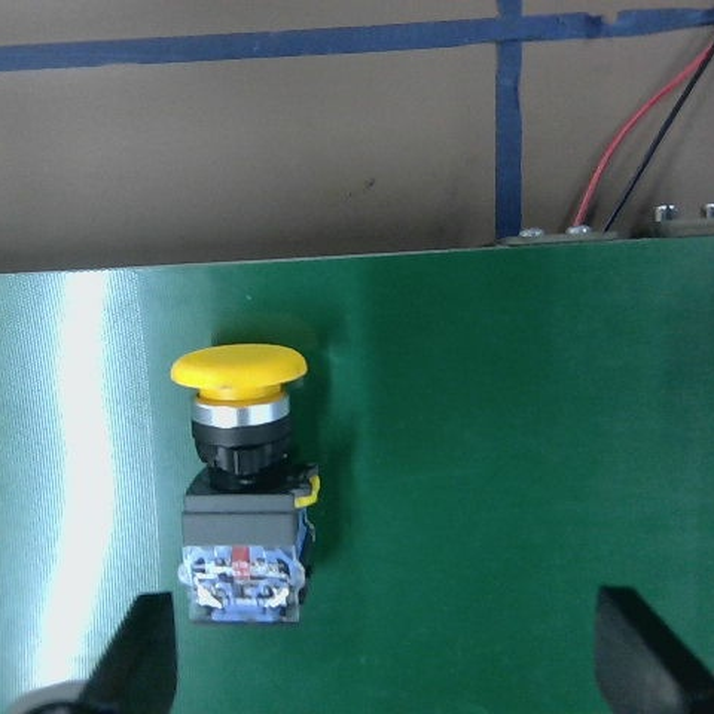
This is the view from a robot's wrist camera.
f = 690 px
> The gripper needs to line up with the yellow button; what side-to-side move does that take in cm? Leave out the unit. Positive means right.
-4.1
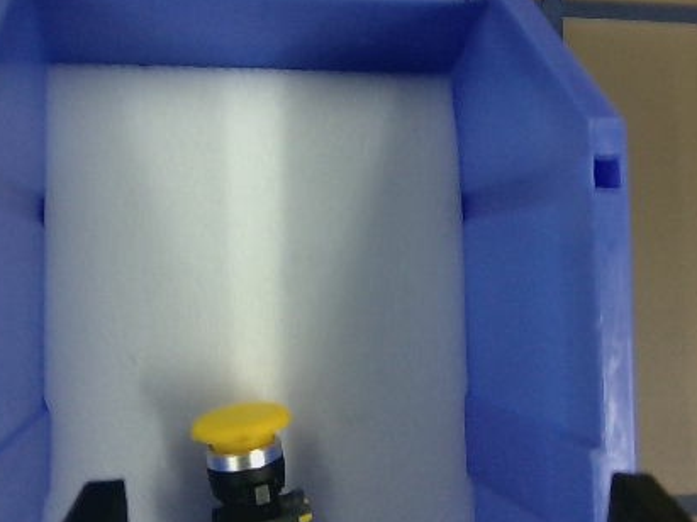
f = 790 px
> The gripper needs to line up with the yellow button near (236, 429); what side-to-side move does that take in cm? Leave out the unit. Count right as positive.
-3.7
